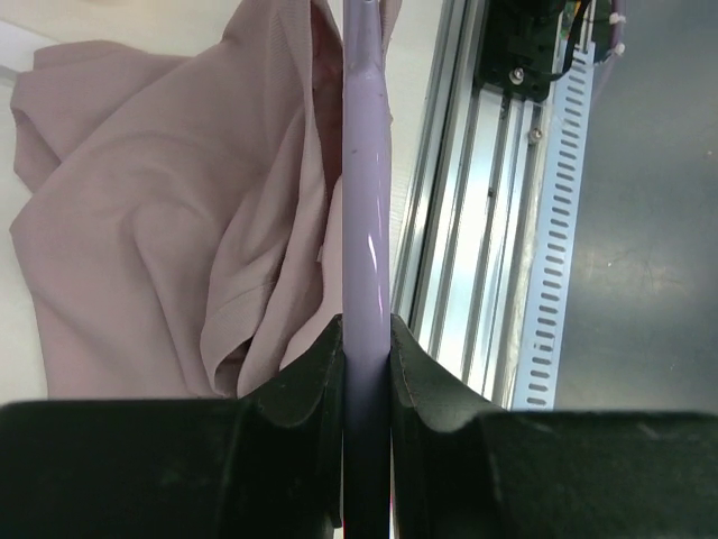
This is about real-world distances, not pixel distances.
The distance separating the spot at pixel 320,380 and the spot at pixel 232,110 is roughly 266 millimetres.
Judging by eye, the spot at pixel 232,110 is 305 millimetres from the camera.
distance from the spot at pixel 379,513 to the spot at pixel 617,47 is roughly 478 millimetres
The spot at pixel 160,356 appears at a camera distance of 282 millimetres.
Between the spot at pixel 617,47 and the spot at pixel 379,513, the one closer to the camera is the spot at pixel 379,513.
The real-world distance between the spot at pixel 604,134 and the spot at pixel 160,356 is approximately 422 millimetres.
Judging by eye, the spot at pixel 127,90 is 279 millimetres from the camera.
